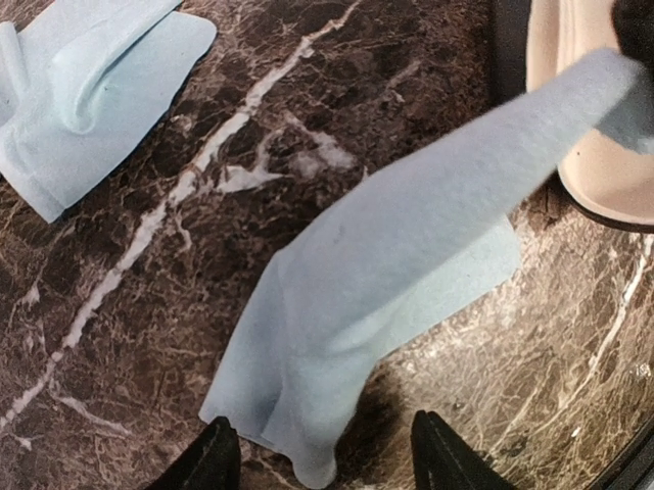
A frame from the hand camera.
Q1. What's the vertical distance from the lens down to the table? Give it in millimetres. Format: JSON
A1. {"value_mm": 108}

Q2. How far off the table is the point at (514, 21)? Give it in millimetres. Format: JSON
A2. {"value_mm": 50}

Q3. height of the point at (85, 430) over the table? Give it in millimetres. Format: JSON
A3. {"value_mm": 0}

